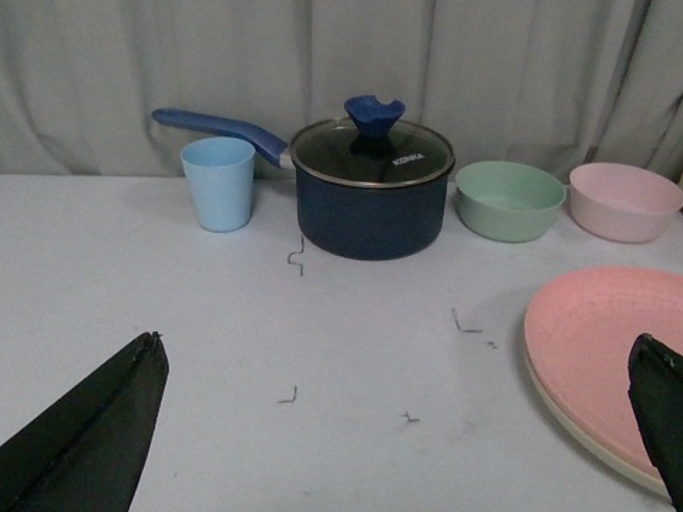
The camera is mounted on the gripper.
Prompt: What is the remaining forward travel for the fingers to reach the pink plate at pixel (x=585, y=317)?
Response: About 29.8 cm

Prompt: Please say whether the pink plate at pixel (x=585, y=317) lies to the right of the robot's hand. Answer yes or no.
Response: Yes

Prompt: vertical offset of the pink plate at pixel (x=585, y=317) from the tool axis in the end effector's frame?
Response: Down: 24.6 cm

